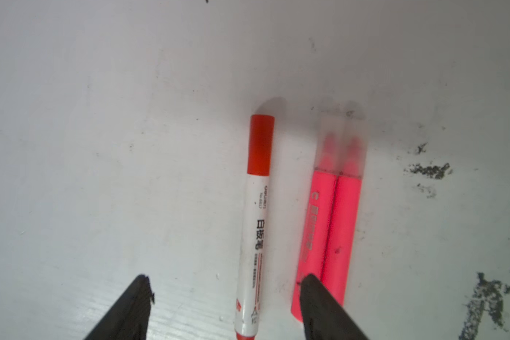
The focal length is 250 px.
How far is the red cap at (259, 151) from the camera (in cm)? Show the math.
Real span ~ 3.8 cm
Edges: (257, 175), (263, 115)
Span in the image = sqrt((263 - 257)**2 + (175 - 115)**2) = 60 px
Depth = focal length * real span / span in the image = 250 * 3.8 / 60 = 15.8 cm
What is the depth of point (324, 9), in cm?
17.6
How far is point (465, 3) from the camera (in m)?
0.168
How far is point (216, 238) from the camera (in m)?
0.180
